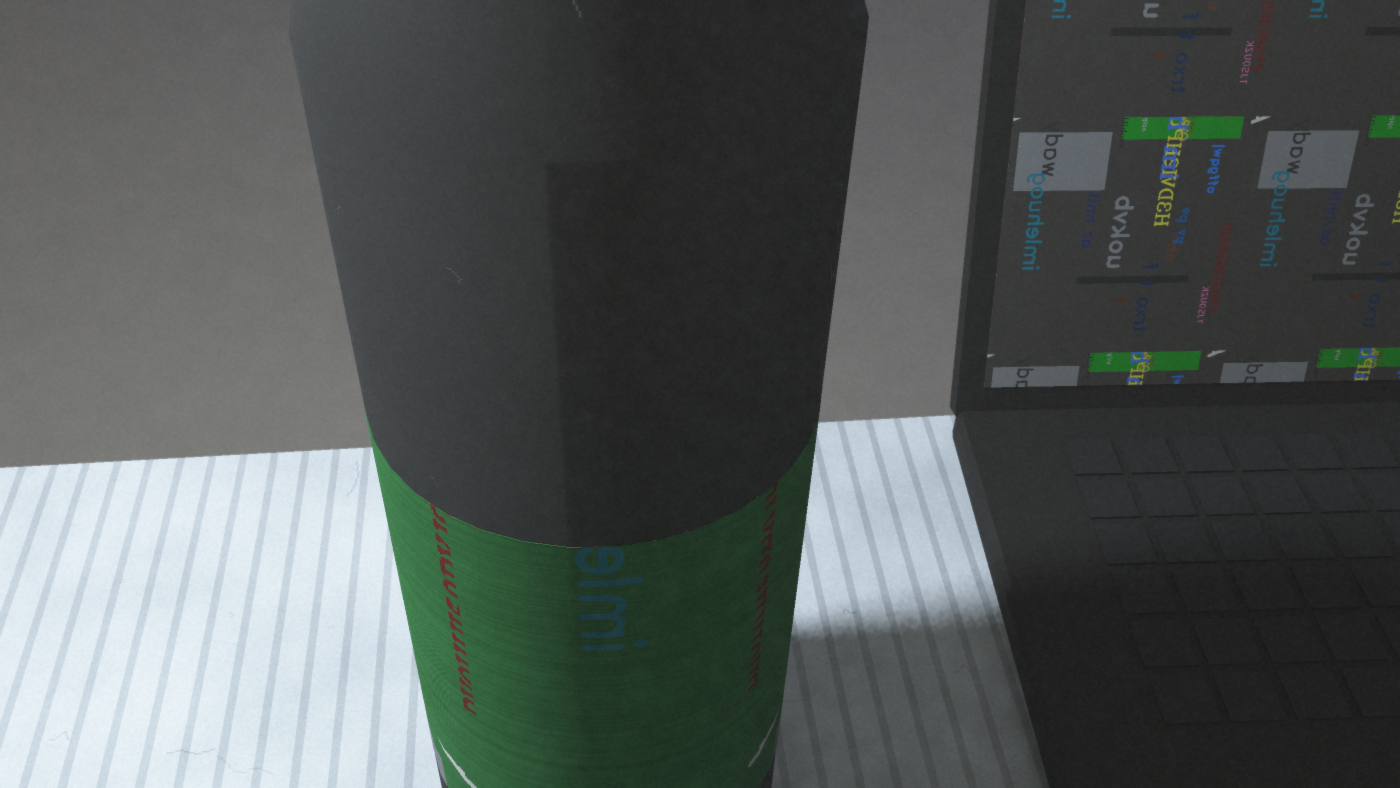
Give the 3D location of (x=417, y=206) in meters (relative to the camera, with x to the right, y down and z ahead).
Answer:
(-0.039, -0.026, 0.182)

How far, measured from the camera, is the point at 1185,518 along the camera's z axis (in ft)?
1.390

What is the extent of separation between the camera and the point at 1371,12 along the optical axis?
40.7 cm

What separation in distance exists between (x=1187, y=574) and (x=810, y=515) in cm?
11.9

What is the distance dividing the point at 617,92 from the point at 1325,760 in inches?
11.74

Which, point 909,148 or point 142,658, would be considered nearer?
point 142,658

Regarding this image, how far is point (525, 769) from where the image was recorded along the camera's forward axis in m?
0.278

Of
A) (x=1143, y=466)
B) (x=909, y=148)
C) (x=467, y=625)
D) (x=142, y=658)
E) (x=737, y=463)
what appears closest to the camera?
(x=737, y=463)

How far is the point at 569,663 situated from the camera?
24.8 cm

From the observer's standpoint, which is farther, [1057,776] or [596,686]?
[1057,776]

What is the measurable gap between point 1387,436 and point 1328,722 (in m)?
0.130

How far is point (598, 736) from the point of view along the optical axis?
26.5cm

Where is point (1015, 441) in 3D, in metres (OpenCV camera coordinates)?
(0.107, 0.016, 0.447)

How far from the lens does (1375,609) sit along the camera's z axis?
0.399 m

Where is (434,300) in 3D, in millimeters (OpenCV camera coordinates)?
(-39, -14, 194)

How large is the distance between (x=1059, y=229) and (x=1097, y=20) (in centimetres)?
6.7

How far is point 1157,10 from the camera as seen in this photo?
0.403m

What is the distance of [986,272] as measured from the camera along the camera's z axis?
1.430 ft

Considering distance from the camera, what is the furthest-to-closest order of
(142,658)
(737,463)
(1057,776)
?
(142,658) > (1057,776) > (737,463)

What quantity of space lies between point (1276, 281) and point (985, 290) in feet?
0.325

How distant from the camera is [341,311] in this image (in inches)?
64.21

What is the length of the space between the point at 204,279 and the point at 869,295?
0.844 meters

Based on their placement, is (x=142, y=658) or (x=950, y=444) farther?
(x=950, y=444)
